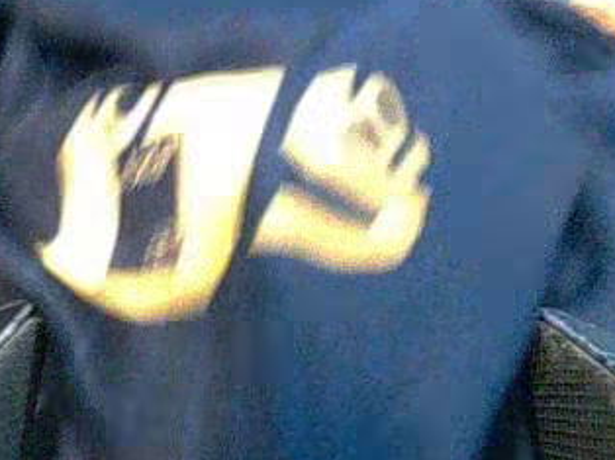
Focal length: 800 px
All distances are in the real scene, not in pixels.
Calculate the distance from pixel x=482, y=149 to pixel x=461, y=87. 12 mm
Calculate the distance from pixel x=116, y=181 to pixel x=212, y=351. My estimate is 33 mm.
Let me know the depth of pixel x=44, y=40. The depth is 136 mm.
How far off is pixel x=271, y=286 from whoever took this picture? That's 92 mm.
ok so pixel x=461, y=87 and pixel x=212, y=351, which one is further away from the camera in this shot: pixel x=461, y=87
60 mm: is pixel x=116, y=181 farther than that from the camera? Yes
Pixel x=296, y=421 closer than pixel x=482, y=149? Yes
